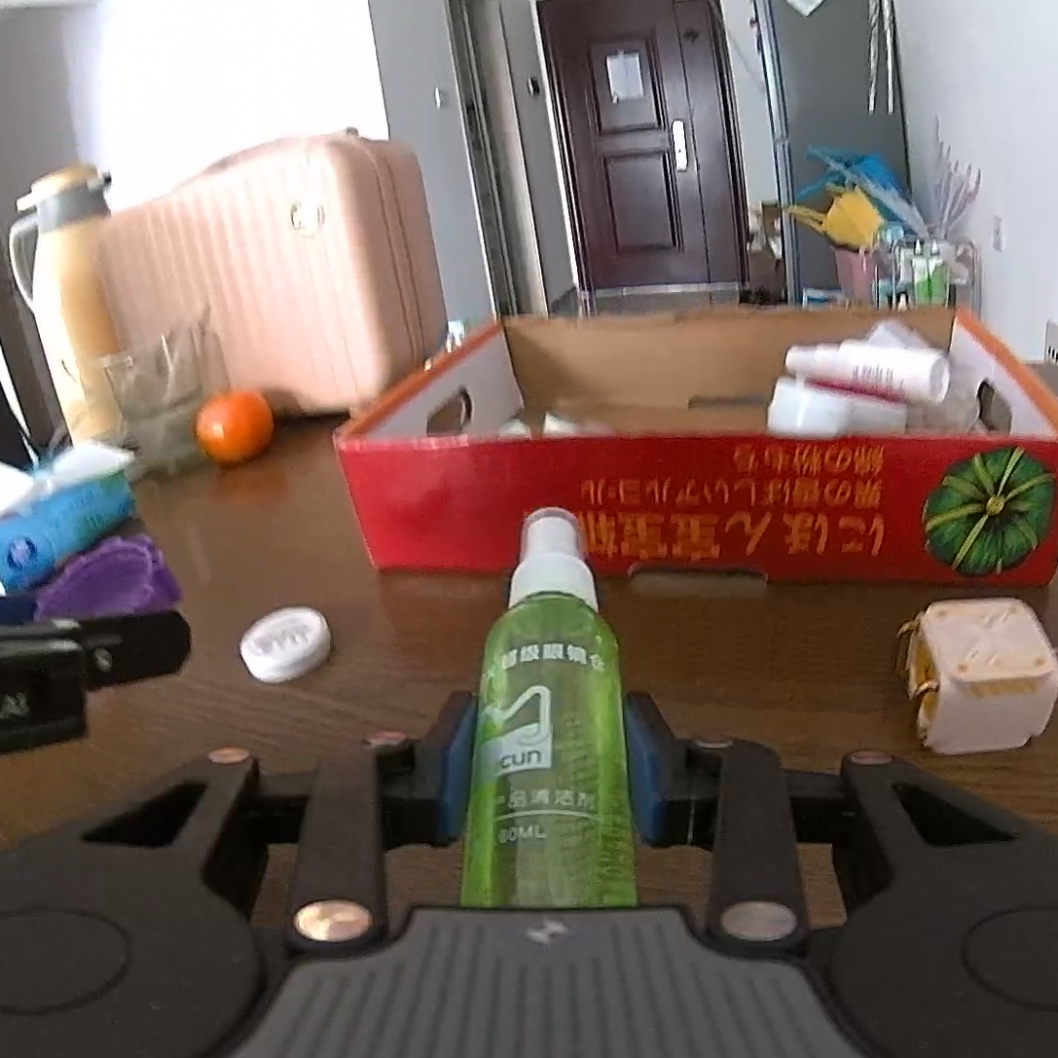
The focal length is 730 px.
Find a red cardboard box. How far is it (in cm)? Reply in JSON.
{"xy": [690, 483], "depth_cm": 28.4}
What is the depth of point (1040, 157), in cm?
108.8
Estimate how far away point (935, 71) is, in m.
1.720
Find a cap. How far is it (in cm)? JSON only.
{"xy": [284, 645], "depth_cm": 29.6}
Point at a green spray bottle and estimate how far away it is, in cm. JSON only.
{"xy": [549, 821], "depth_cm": 10.8}
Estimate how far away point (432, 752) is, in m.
0.103
